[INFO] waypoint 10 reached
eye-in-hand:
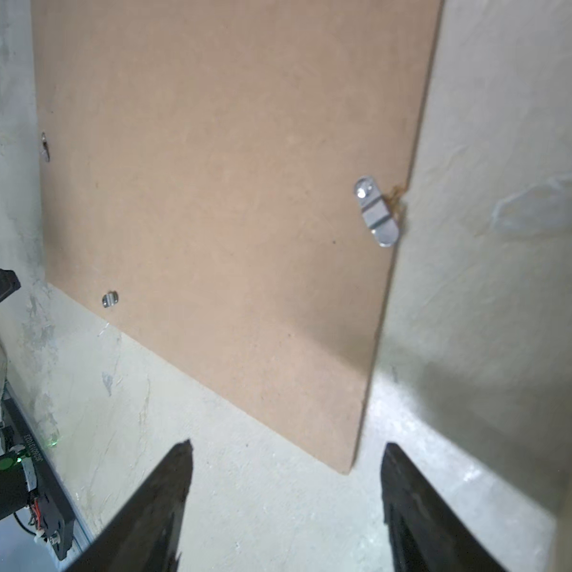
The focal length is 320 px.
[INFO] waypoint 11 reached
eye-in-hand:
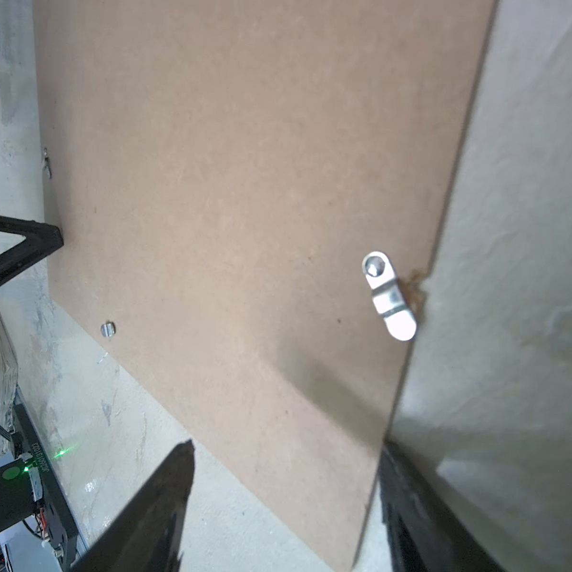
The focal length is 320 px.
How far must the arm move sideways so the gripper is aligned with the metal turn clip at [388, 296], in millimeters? right by 30
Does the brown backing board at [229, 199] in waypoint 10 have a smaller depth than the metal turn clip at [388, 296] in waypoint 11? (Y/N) N.
